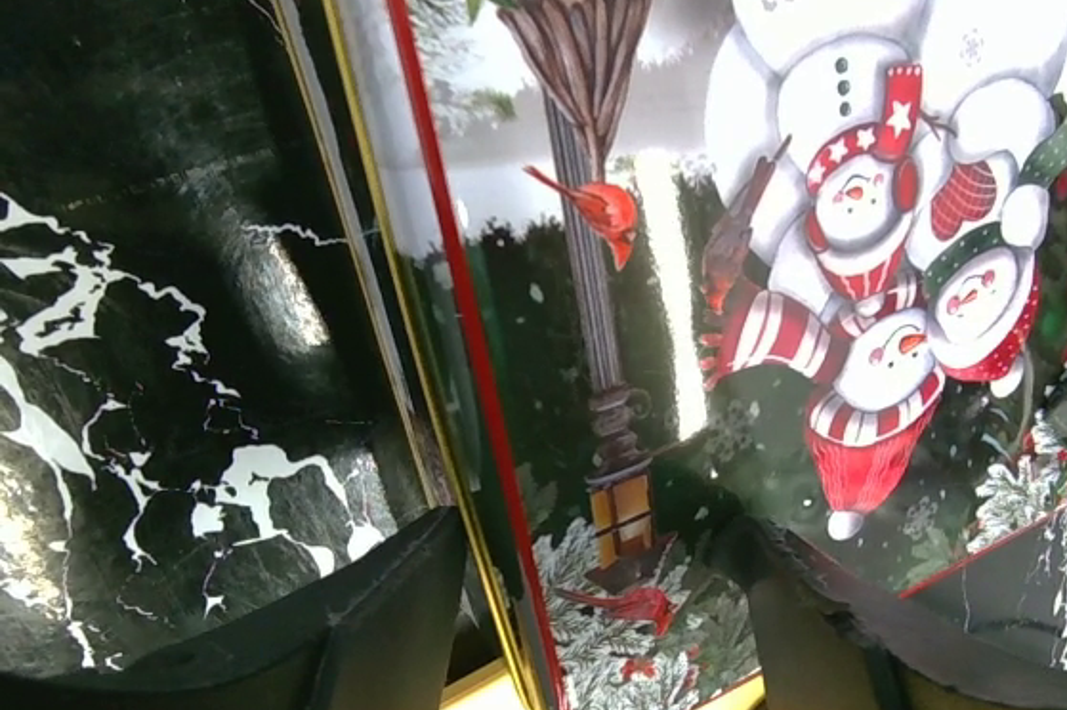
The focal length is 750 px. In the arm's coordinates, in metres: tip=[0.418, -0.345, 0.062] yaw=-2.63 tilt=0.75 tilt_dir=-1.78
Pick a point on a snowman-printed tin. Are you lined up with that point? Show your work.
Snowman-printed tin: pixel (859, 354)
Spot straight below the gripper: (604, 532)
Error right in the picture ≈ 0.049 m
Error up in the picture ≈ 0.034 m
Picture right, in the arm's axes = (cos(yaw), sin(yaw)) = (cos(-2.63), sin(-2.63)) = (-0.872, -0.490)
Picture up, in the arm's axes = (-sin(yaw), cos(yaw)) = (0.490, -0.872)
Move = error right · picture right + error up · picture up = 0.049 · (-0.872, -0.490) + 0.034 · (0.490, -0.872) = (-0.026, -0.054) m
Goal = tip + move = (0.418, -0.345) + (-0.026, -0.054) = (0.392, -0.399) m
Distance to move = √((-0.026)² + (-0.054)²) = 0.060 m
Lined up (within 0.02 m)? 0.060 ≥ 0.02, so no
